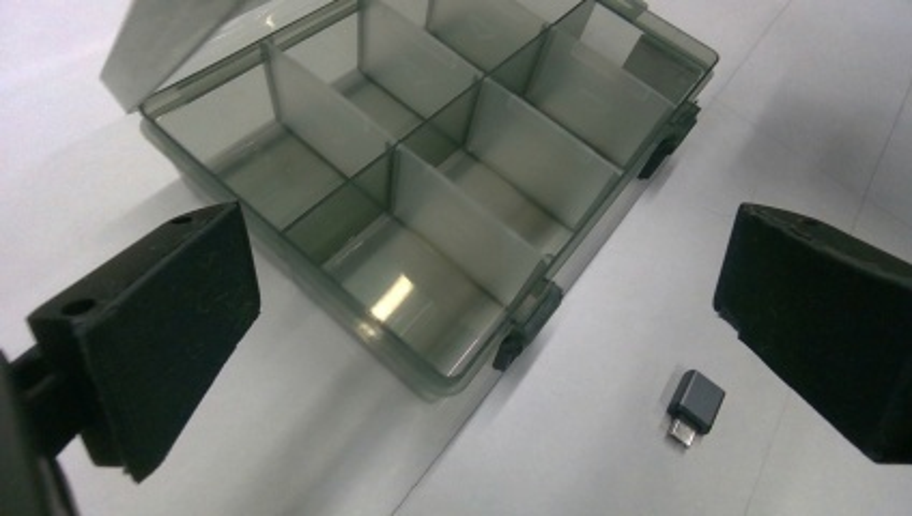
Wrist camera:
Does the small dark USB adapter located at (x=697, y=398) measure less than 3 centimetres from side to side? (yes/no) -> yes
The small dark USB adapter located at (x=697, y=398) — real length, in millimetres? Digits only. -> 24
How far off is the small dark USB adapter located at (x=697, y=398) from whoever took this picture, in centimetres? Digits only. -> 16.7
